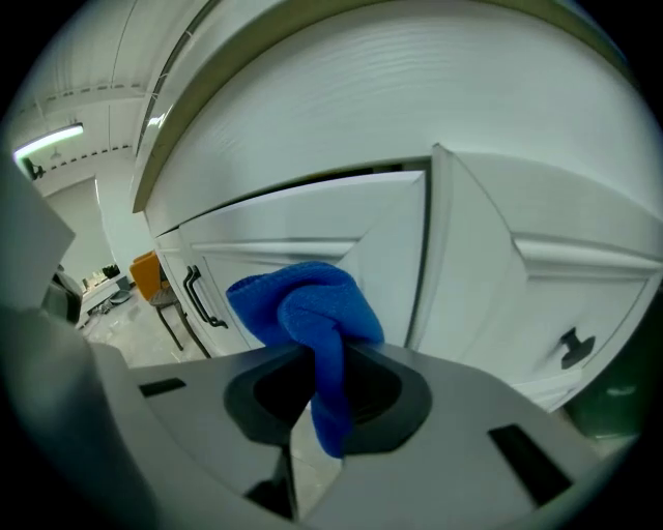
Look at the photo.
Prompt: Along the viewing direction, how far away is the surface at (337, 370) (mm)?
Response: Roughly 86 millimetres.

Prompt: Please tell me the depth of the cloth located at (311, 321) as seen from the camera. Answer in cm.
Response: The cloth located at (311, 321) sits about 8.8 centimetres away.

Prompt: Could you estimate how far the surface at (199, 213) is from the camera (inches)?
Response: I'd estimate 5.3 inches.

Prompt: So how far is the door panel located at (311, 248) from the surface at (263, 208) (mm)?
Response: Around 43 millimetres.

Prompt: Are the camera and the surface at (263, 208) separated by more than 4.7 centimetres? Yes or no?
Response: yes

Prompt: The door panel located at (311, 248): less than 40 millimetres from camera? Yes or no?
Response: no

